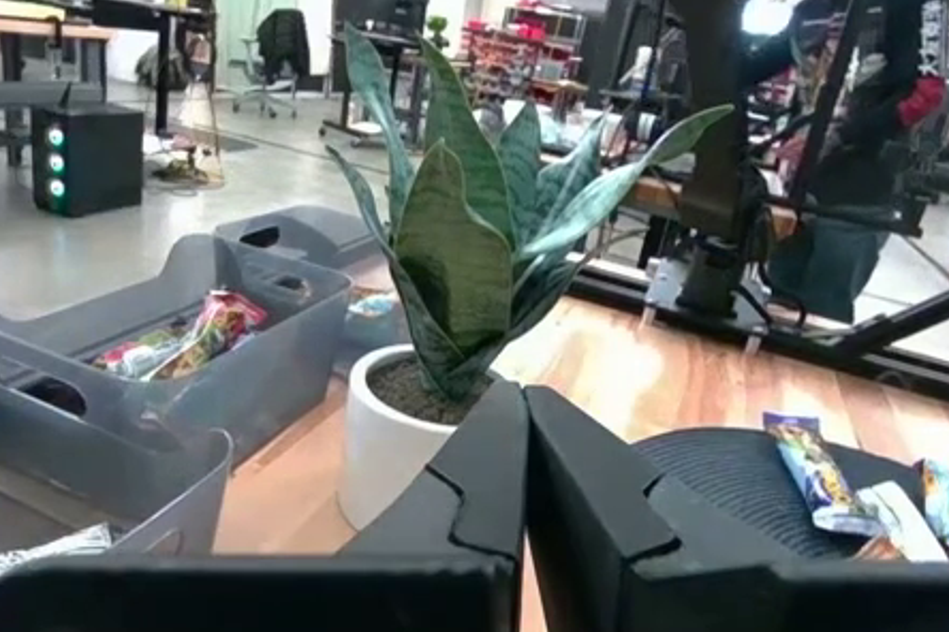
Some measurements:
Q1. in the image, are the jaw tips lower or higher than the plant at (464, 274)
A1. The jaw tips are lower in the image.

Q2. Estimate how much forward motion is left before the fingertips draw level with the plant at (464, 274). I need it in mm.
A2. 206 mm ahead.

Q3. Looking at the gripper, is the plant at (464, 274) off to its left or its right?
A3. Left, I think.

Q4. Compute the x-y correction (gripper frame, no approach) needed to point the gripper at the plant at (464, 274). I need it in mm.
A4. You'd move 13 mm to the left and 42 mm down.

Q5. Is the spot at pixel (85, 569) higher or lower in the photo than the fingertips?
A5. In the photo, the spot at pixel (85, 569) appears lower than the fingertips.

